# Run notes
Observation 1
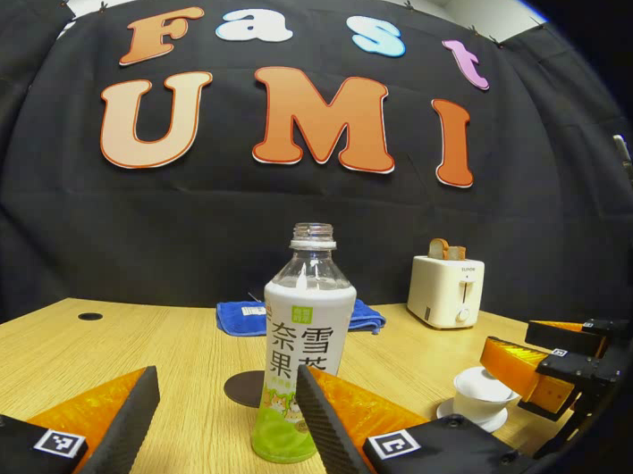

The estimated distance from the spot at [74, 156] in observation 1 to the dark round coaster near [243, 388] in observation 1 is 75.9 centimeters.
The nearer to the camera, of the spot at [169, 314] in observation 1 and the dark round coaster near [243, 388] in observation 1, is the dark round coaster near [243, 388] in observation 1.
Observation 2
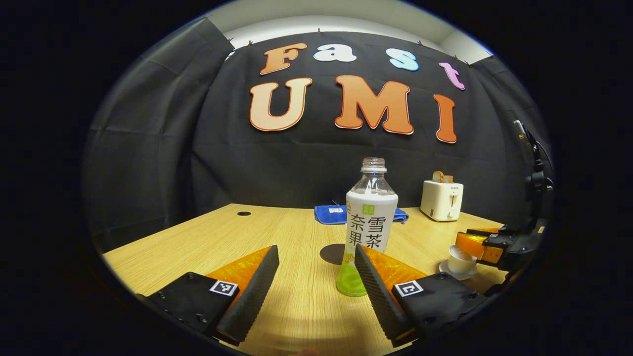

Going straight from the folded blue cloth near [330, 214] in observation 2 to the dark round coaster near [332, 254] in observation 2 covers 25.1 centimeters.
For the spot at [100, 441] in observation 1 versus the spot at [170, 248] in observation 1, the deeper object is the spot at [170, 248] in observation 1.
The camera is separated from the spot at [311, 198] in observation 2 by 67.8 centimeters.
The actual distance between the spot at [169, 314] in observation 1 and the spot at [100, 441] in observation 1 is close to 58.0 centimeters.
